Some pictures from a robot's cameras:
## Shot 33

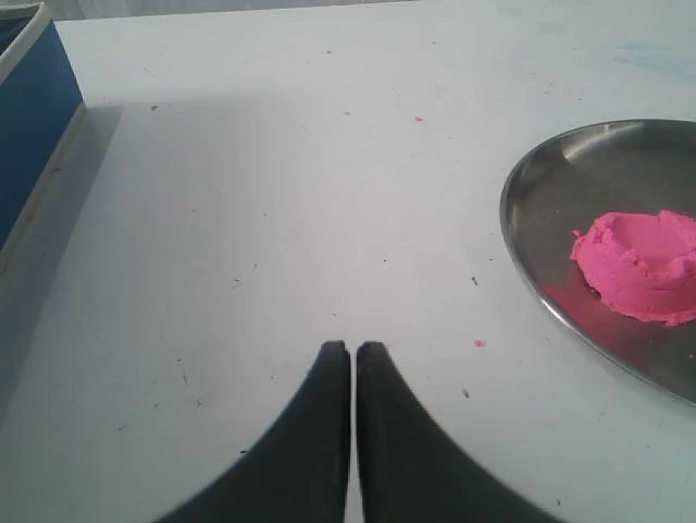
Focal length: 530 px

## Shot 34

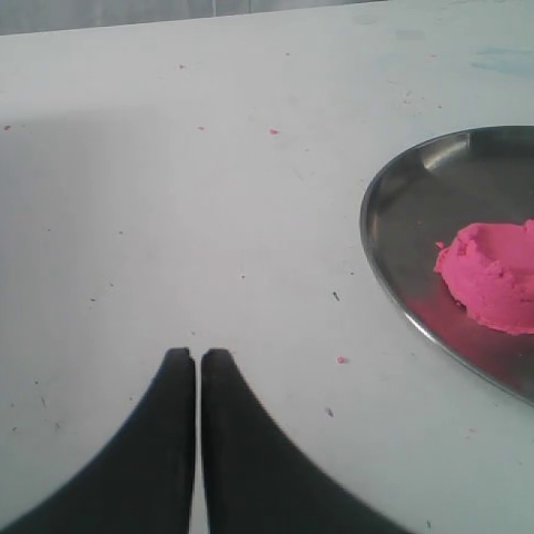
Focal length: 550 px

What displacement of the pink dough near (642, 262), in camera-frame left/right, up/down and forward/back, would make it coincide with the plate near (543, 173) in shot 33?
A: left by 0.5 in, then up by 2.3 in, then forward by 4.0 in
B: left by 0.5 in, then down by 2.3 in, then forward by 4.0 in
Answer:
A
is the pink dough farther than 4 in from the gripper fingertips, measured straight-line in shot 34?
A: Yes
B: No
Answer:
A
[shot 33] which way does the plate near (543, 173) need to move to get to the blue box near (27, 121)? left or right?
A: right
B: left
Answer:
B
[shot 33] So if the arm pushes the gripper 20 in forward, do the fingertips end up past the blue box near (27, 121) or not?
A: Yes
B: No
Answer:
A
